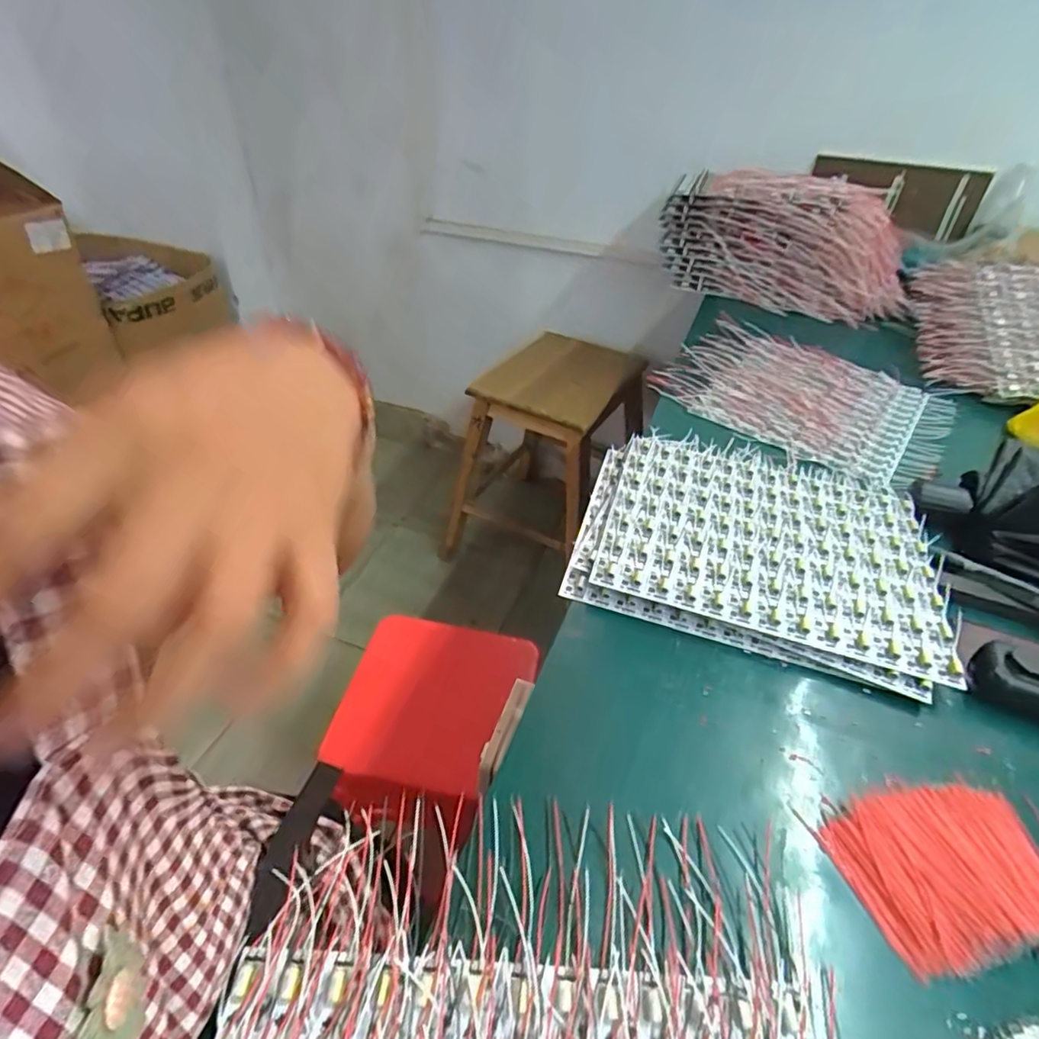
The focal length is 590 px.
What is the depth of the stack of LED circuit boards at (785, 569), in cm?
57.1
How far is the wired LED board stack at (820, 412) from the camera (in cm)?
81.3
